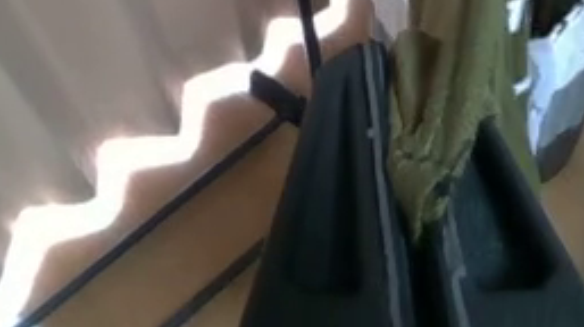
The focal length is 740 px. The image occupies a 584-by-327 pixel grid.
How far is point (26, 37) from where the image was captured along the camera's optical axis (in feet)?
3.21

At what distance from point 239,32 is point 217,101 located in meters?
0.13

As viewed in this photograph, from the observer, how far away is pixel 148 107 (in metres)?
1.19

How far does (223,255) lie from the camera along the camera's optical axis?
1.15m

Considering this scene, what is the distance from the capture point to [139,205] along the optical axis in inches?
47.72

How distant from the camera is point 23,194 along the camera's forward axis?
1119mm

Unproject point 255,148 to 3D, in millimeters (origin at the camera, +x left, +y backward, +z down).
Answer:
(62, -1250, -29)

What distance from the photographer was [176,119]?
1241 mm

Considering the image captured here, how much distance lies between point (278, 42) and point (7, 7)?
1.708 ft

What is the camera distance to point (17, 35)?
3.166 ft

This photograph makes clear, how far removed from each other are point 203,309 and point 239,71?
0.43 m

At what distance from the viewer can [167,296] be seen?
3.679 ft

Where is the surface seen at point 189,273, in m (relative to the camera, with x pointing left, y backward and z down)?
(0.153, -1.138, 0.159)

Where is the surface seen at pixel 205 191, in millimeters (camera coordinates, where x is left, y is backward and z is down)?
(139, -1216, 41)

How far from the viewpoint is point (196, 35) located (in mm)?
1206
